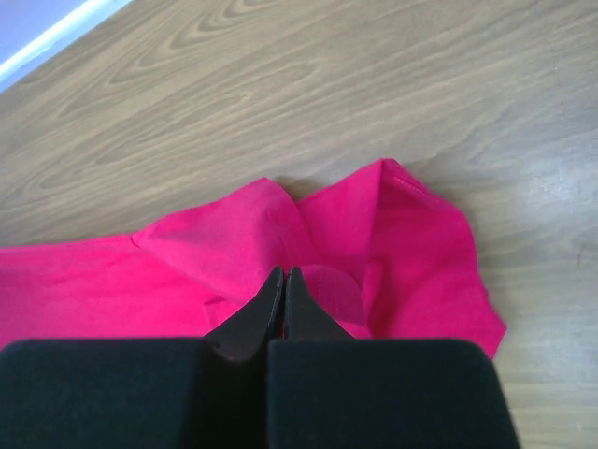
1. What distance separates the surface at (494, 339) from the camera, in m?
roughly 0.224 m
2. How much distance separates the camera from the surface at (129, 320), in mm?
roughly 359 mm
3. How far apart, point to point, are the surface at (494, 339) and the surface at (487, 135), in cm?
roughly 12.6 cm
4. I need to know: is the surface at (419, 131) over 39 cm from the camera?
no
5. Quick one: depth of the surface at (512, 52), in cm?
roughly 21.8 cm
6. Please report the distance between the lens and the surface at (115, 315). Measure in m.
roughly 0.368 m
